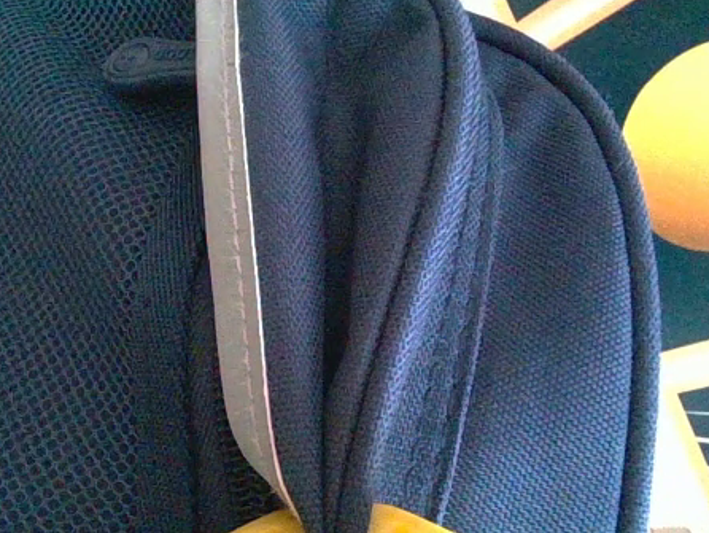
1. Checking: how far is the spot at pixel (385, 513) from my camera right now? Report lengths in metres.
~0.083 m
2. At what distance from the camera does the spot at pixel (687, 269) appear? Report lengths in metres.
~0.595 m
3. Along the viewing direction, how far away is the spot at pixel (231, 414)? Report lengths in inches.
~3.4 in
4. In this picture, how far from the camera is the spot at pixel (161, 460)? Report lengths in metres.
~0.099 m
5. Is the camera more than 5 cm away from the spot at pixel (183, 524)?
yes
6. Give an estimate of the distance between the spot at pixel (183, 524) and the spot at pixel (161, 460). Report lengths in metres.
~0.011 m
